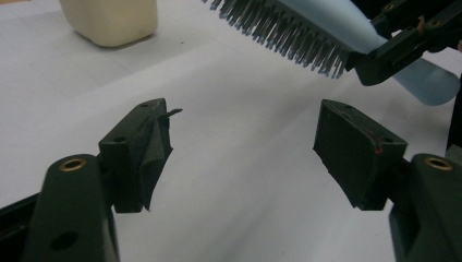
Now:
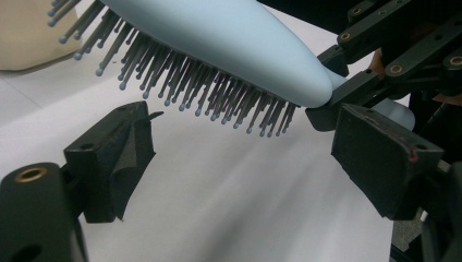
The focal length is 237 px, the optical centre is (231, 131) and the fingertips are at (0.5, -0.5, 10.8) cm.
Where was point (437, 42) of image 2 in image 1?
out of view
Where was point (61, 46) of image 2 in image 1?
[145, 27]
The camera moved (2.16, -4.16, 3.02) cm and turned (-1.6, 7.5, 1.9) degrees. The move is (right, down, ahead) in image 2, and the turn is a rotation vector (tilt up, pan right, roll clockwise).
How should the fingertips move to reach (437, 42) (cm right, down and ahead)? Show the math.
Match in image 1: out of view, so can't triangulate
Estimated depth: about 11.2 cm
Right of the camera = (x - centre x) * depth / focal length = (437 - 231) * 11.2 / 237 = 9.7 cm
Down from the camera = (y - centre y) * depth / focal length = (42 - 131) * 11.2 / 237 = -4.2 cm
Offset = (right, down, depth) - fingertips = (9.7, -4.2, 11.2) - (0.5, -0.5, 10.8) = (9.2, -3.7, 0.4) cm
Would closing now pinch that exact spot? no
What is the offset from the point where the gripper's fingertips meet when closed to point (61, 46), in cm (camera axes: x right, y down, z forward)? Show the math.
Match in image 1: (145, 27)
Lens distortion: small
With the camera's turn undone = (145, 27) rotated by (1.6, -7.5, -1.9) degrees = (103, 16)
Parallax in x = 103 - 61 = 42 px
Pixels from centre = 103 - 231 = -128 px
Depth = (focal length * move right - pixels from centre * move ahead) / parallax = (237 * 2.16 - (-128) * 3.02) / 42 = (511.92 - (-386.56)) / 42 = 898.48 / 42 = 21.4 cm
Right of the camera: about -15.5 cm
Down from the camera: about -7.7 cm
Offset = (right, down, depth) - fingertips = (-15.5, -7.7, 21.4) - (0.5, -0.5, 10.8) = (-16.0, -7.2, 10.6) cm
Would closing now pinch that exact spot? no
